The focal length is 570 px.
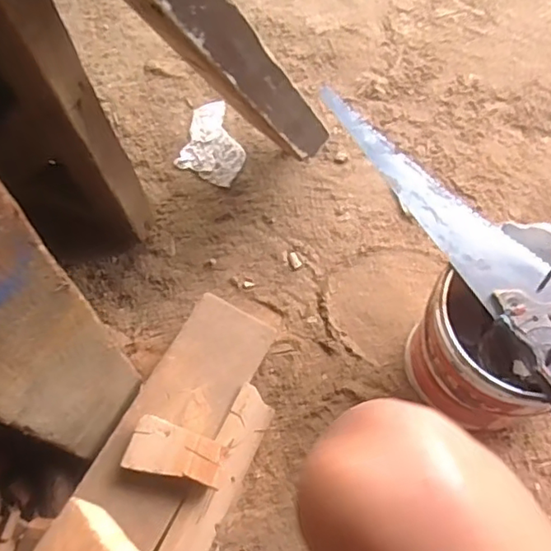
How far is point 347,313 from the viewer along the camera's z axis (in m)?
0.795

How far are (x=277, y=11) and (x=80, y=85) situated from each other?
1.851 feet

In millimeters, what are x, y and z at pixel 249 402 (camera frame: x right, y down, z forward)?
(-30, 147, 656)

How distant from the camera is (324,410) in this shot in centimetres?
72.7

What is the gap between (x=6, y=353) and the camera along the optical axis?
0.388 meters

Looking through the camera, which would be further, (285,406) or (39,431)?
(285,406)

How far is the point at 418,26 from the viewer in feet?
3.353

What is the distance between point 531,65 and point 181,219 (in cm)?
63.4

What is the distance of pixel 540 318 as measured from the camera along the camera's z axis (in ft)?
1.875

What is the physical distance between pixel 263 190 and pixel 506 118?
0.406 m

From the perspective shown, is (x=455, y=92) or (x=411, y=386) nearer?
(x=411, y=386)

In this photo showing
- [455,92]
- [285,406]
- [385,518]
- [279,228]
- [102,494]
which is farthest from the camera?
[455,92]

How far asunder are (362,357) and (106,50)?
0.674 meters

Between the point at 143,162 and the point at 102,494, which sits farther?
the point at 143,162

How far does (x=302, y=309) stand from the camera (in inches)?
31.17

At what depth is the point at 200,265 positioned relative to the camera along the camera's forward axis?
0.830 m

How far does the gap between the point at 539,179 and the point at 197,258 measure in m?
0.530

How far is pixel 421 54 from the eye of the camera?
0.988 meters

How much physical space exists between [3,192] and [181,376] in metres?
0.391

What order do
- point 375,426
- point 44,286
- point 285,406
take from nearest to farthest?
point 375,426, point 44,286, point 285,406

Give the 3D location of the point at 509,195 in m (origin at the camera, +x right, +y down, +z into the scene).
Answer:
(0.349, -0.119, 0.876)

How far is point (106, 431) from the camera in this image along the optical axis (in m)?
0.644

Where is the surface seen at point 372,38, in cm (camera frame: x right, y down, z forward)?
(16.5, -40.4, 99.8)
